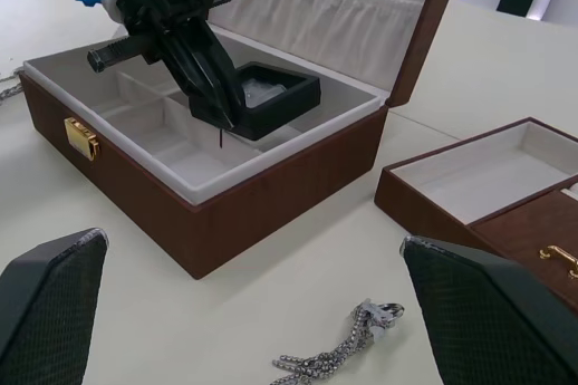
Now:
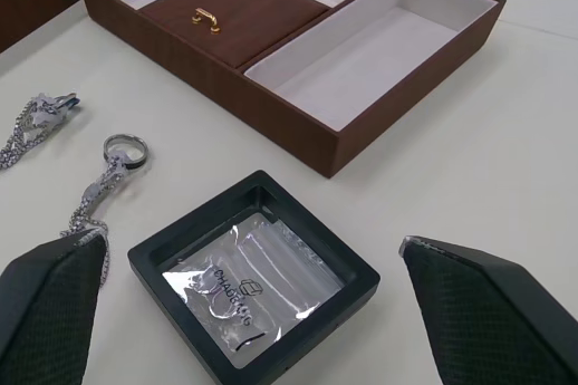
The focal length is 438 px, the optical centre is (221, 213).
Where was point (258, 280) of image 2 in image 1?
out of view
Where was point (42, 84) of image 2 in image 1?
[343, 274]
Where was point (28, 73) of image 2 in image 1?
[323, 255]
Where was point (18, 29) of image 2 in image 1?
[309, 203]
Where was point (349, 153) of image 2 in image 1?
out of view
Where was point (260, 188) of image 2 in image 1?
out of view
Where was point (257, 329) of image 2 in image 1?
out of view
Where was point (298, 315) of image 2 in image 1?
out of view
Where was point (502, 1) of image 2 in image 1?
out of view
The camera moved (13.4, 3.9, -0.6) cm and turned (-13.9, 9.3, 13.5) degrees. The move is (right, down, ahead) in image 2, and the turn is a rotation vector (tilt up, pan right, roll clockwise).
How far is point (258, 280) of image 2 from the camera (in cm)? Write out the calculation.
Same point in image 1: out of view, so can't triangulate
Depth by eye: about 16.9 cm
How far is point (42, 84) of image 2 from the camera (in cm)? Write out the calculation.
Same point in image 1: (343, 274)
Lens distortion: small
With the camera's turn undone = (343, 274) rotated by (13.9, -9.3, -13.5) degrees = (268, 147)
Shift in x = 268 - 42 = 226 px
Pixels from centre = 268 - 221 = 47 px
Depth = (focal length * move right - pixels from centre * move ahead) / shift = (438 * 13.4 - 47 * (-0.6)) / 226 = (5869.2 - (-28.2)) / 226 = 5897.4 / 226 = 26.1 cm
